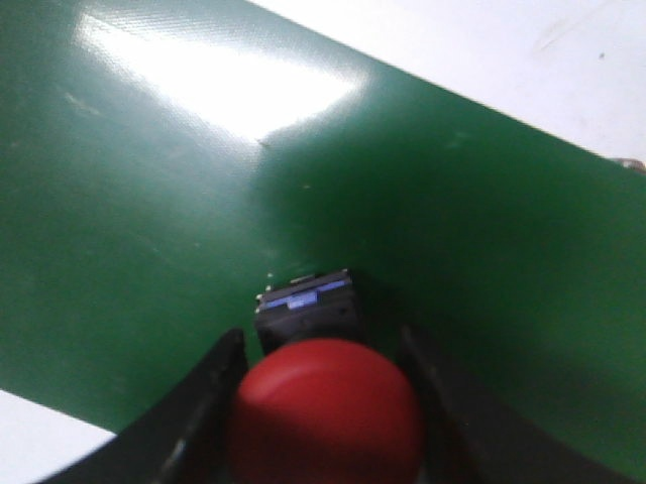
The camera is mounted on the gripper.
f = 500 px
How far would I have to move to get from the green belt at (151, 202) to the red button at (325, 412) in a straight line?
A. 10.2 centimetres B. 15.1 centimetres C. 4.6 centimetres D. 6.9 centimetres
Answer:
A
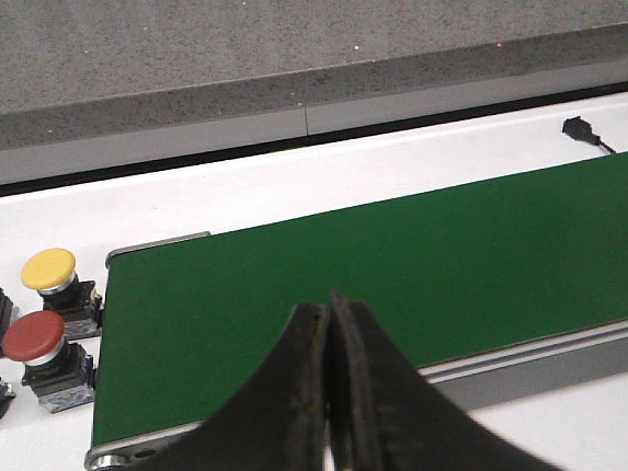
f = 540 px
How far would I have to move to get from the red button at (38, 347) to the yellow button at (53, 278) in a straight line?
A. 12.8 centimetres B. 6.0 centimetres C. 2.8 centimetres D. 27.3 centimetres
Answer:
B
